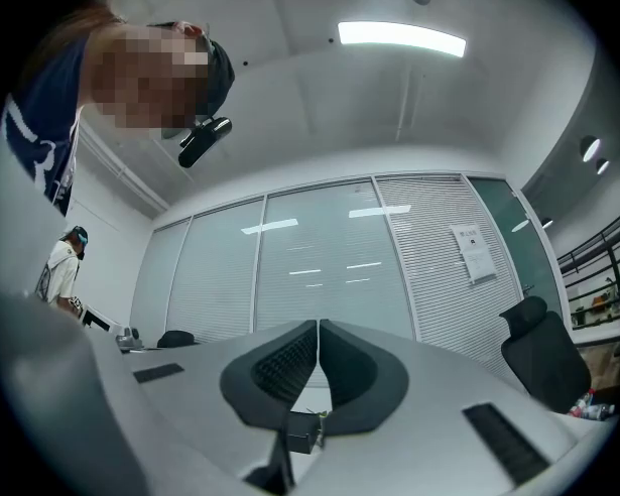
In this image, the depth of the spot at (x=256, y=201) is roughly 1.5 m.
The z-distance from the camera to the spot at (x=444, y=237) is 1.0 m.
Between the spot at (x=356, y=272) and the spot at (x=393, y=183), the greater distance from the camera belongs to the spot at (x=393, y=183).
